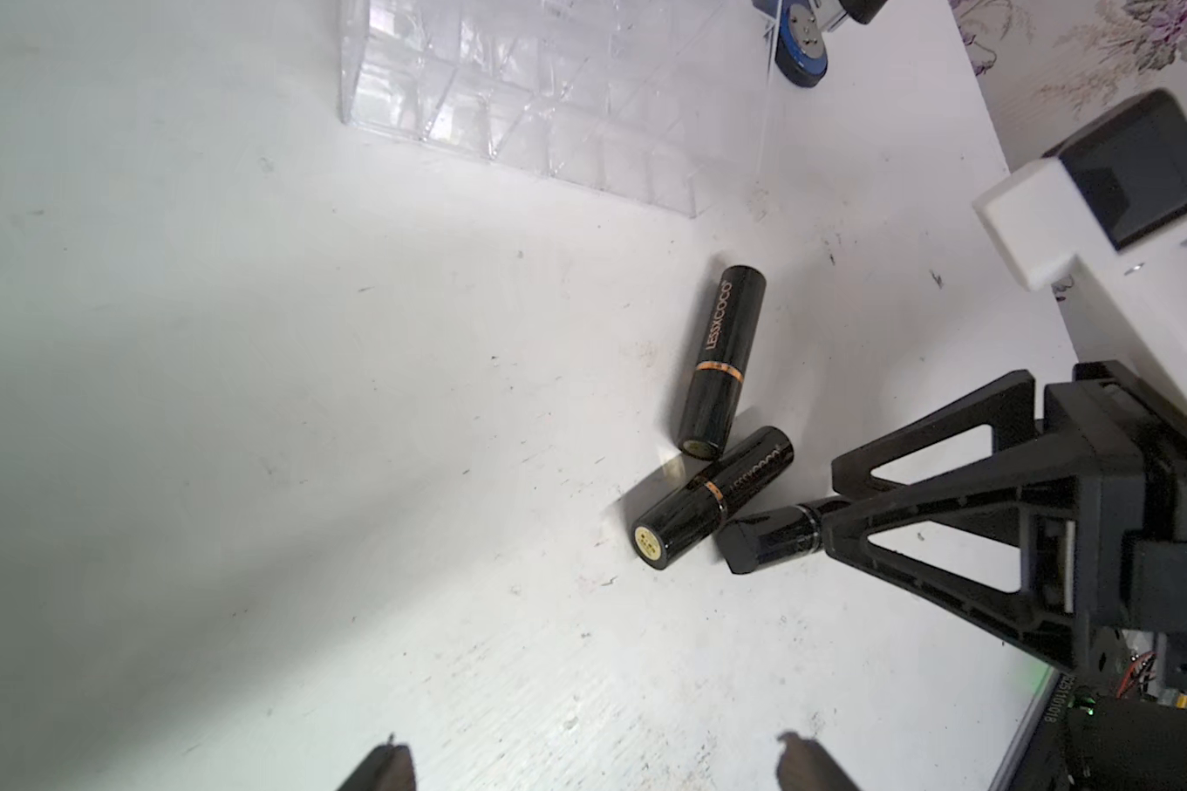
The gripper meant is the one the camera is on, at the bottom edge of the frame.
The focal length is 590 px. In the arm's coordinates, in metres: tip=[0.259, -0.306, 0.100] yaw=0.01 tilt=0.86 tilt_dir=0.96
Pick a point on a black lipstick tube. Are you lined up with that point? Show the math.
Black lipstick tube: at (730, 330)
Where the gripper would land, going straight down: (422, 679)
Offset right in the picture ≈ 0.110 m
Offset up in the picture ≈ 0.116 m
Picture right, in the arm's axes = (cos(yaw), sin(yaw)) = (cos(0.01), sin(0.01)) = (1.000, 0.010)
Picture up, in the arm's axes = (-sin(yaw), cos(yaw)) = (-0.010, 1.000)
Move = offset right × picture right + offset up × picture up = 0.110 × (1.000, 0.010) + 0.116 × (-0.010, 1.000) = (0.109, 0.117) m
Target = tip + move = (0.259, -0.306) + (0.109, 0.117) = (0.368, -0.189) m
Length of the move = √(0.109² + 0.117²) = 0.160 m
Lined up (within 0.02 m)? 0.160 ≥ 0.02, so no
